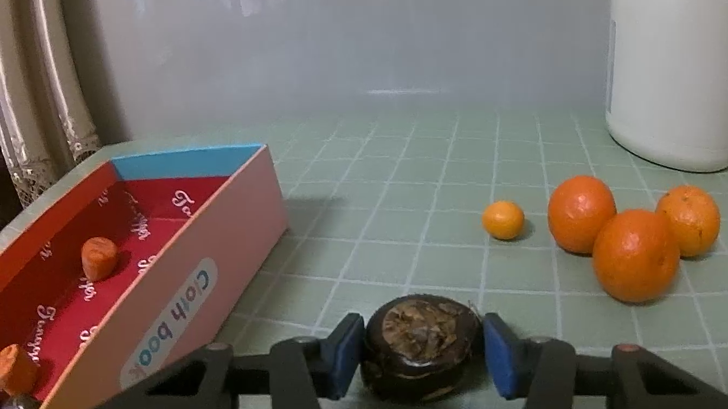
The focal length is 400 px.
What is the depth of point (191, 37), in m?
0.417
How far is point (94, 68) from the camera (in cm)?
46.9
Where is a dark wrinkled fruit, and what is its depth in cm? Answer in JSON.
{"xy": [422, 338], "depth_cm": 11.9}
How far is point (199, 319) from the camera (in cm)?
16.1
